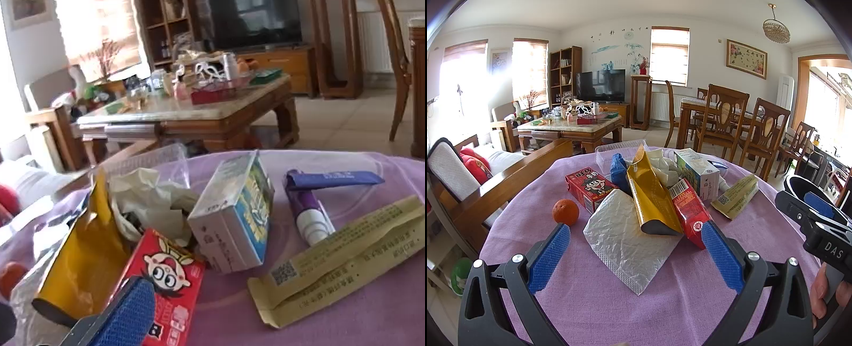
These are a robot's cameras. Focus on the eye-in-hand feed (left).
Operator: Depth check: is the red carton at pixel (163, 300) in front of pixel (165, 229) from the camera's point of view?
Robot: yep
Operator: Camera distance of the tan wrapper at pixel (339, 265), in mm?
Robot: About 203 mm.
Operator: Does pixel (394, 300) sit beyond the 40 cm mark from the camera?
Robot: nope
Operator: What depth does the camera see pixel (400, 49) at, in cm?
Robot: Pixel (400, 49) sits about 189.8 cm away.
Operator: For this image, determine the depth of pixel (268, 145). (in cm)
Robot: Its depth is about 218.1 cm.
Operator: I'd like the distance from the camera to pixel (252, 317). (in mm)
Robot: About 216 mm.
